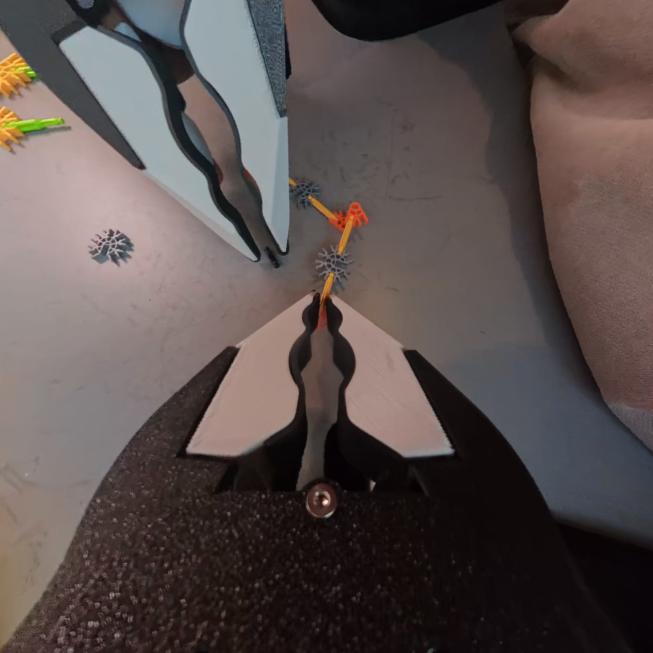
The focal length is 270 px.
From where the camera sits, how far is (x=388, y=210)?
0.18m

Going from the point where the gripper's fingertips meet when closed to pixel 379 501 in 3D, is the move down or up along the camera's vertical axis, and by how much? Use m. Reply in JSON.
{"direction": "down", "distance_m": 0.048}

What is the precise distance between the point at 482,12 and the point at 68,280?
1.228 feet

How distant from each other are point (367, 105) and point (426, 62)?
0.213 ft

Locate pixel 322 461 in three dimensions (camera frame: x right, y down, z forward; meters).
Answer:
(-0.002, 0.070, 0.142)

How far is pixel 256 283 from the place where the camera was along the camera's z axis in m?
0.17

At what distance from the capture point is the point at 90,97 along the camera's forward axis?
0.10 metres

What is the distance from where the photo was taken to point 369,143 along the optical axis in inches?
7.64

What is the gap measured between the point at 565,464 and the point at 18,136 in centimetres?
40.1

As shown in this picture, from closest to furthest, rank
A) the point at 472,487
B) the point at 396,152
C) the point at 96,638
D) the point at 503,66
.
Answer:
the point at 96,638 < the point at 472,487 < the point at 396,152 < the point at 503,66

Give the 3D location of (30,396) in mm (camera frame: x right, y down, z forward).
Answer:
(-161, 38, 149)

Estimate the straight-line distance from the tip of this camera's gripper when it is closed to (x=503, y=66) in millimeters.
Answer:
239

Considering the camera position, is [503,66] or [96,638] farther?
[503,66]

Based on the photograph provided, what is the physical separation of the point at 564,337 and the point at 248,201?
211mm

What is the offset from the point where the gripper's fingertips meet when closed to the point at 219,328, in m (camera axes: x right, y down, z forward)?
(-0.062, 0.016, 0.007)

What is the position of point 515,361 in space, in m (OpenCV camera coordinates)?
(0.107, 0.020, 0.156)

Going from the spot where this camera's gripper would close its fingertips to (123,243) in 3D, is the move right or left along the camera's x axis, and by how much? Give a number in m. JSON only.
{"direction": "left", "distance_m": 0.125}

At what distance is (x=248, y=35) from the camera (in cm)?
9.8

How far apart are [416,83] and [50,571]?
1.208 feet

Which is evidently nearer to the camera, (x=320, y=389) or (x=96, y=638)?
(x=96, y=638)

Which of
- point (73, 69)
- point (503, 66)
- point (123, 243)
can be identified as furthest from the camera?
point (503, 66)

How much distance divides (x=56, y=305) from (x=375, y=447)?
7.92 inches

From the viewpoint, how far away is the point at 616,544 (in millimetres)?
127

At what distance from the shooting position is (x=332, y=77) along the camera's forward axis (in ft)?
0.69

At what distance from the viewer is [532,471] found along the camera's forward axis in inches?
5.56

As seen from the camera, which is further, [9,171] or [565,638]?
[9,171]

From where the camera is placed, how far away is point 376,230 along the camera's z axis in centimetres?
17.7
